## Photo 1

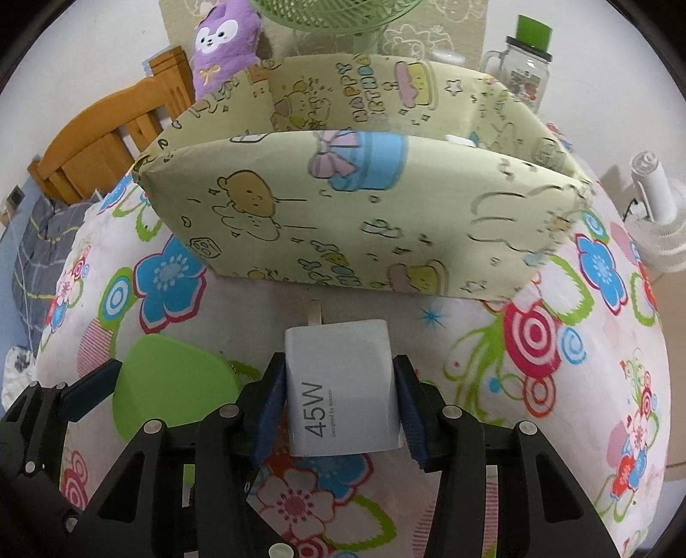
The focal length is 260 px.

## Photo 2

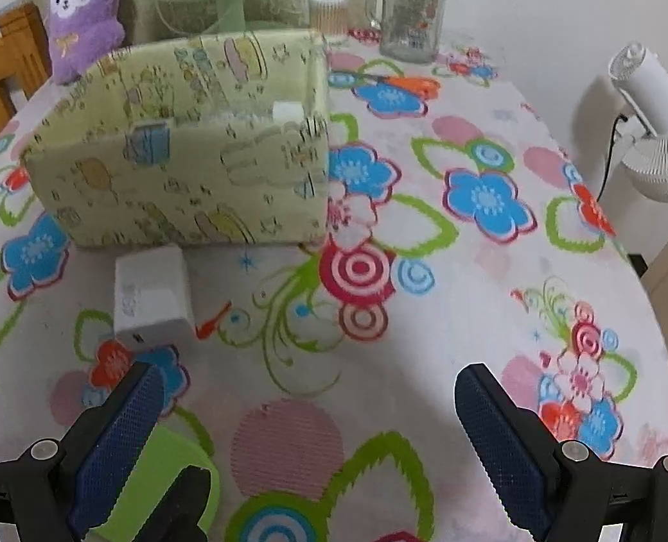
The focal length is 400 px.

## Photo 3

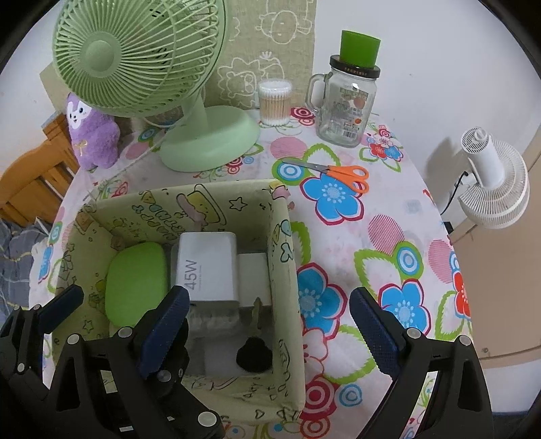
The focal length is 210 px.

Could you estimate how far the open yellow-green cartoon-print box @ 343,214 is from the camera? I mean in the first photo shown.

9cm.

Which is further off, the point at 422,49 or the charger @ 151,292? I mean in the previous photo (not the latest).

The point at 422,49.

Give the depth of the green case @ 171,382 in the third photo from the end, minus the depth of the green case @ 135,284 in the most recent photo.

-5cm.

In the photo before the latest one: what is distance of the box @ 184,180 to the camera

21cm.

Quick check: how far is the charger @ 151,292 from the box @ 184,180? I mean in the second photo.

7cm.

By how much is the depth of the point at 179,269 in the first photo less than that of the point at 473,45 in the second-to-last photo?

35cm.

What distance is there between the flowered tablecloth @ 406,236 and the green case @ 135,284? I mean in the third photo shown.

31cm.

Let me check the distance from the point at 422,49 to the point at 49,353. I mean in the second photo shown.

51cm.

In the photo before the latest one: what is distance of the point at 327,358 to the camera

22cm.

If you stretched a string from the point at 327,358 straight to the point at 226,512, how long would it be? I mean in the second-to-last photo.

10cm.

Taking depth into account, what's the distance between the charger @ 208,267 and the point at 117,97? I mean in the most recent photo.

19cm.

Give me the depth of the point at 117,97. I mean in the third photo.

13cm.

